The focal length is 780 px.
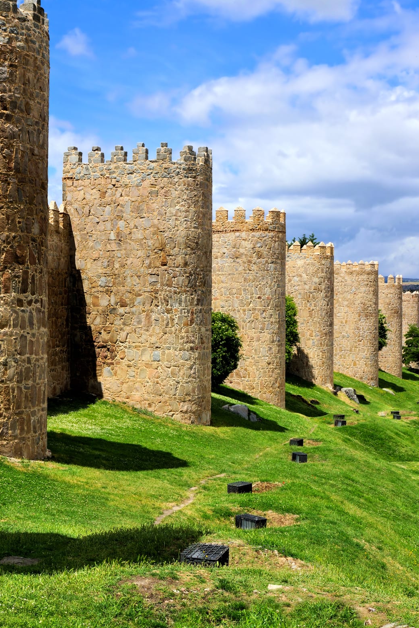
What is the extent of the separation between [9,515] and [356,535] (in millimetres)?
6874

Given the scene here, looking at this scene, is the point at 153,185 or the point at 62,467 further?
the point at 153,185

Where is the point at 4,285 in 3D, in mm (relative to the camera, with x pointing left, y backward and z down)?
(3754, -14301, -519)

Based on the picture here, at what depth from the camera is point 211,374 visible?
2862 centimetres

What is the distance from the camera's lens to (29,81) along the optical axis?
1511cm

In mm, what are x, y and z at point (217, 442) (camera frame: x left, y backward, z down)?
(-230, -22920, 3786)

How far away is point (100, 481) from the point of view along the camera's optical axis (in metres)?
14.9

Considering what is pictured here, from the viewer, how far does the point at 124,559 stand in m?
9.80

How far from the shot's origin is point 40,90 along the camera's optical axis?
15.6 meters

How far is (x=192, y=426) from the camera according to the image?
23.7 metres

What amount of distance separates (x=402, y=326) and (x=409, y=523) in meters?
56.4

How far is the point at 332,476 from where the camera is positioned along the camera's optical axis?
20.3m

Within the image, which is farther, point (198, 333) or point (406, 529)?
point (198, 333)

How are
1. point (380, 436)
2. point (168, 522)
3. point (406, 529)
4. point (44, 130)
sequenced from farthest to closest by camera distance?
point (380, 436)
point (406, 529)
point (44, 130)
point (168, 522)

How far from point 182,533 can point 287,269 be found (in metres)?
35.1

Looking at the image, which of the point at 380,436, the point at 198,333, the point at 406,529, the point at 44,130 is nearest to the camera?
the point at 44,130

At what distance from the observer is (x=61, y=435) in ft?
60.9

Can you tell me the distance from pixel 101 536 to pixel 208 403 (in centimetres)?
1431

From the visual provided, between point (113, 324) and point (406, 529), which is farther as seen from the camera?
point (113, 324)

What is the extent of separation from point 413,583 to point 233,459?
306 inches

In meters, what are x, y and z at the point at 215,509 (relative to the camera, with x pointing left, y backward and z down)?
(-0.11, -14.49, 3.64)

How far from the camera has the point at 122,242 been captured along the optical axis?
952 inches

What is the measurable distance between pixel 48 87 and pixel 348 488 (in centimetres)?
1181
